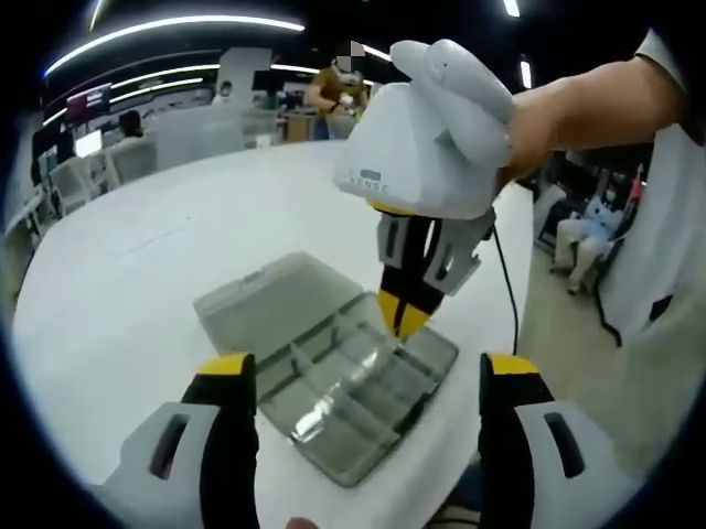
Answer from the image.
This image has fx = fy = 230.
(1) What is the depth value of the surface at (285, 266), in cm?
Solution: 29.5 centimeters from the camera.
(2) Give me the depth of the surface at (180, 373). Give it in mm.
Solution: It's roughly 165 millimeters from the lens.
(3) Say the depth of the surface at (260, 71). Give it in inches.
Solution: I'd estimate 109.4 inches.
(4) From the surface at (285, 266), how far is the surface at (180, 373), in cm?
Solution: Best guess: 19.2 centimeters.
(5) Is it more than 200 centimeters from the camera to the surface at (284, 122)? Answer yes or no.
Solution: yes
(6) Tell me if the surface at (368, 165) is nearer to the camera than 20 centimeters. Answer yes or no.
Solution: yes
